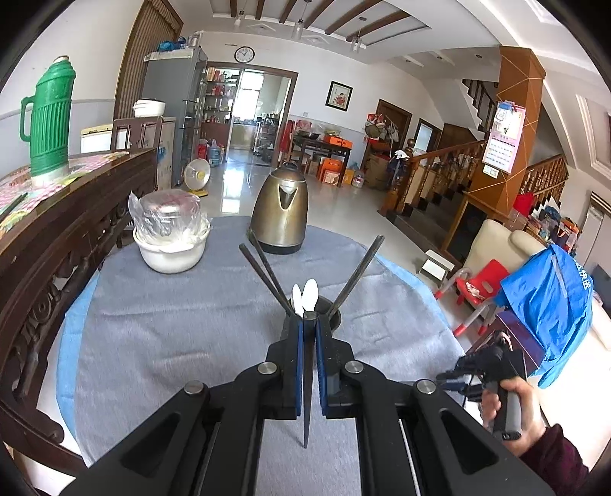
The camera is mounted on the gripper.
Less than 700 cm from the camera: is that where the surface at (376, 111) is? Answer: Yes.
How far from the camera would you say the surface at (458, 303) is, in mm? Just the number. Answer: 1697
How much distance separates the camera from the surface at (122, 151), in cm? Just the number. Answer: 57.2
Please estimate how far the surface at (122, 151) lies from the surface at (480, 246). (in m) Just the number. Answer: 2.317
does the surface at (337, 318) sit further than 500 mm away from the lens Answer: No.
